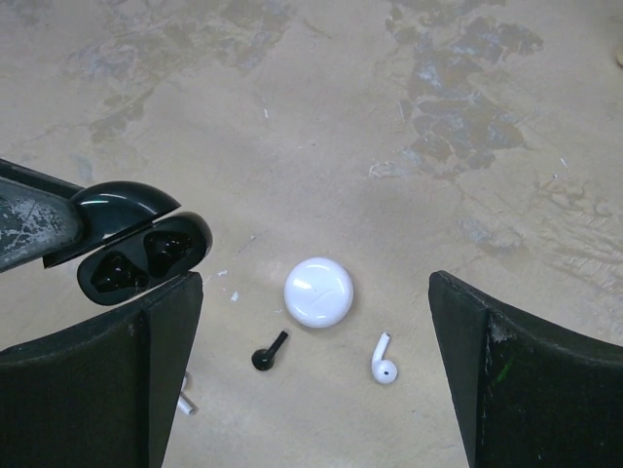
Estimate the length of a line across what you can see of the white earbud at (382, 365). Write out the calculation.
True size: about 2.8 cm
Edges: (378, 342), (387, 384)
Size in the image = sqrt((387 - 378)^2 + (384 - 342)^2) = 43 px
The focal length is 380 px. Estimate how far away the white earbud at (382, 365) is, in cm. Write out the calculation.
Depth = focal length * true size / size in the image = 380 * 2.8 / 43 = 24.7 cm
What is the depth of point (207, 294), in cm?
30.0
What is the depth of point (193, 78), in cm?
35.3
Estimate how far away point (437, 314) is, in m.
0.14
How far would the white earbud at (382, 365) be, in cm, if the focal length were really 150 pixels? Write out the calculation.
Depth = focal length * true size / size in the image = 150 * 2.8 / 43 = 9.8 cm
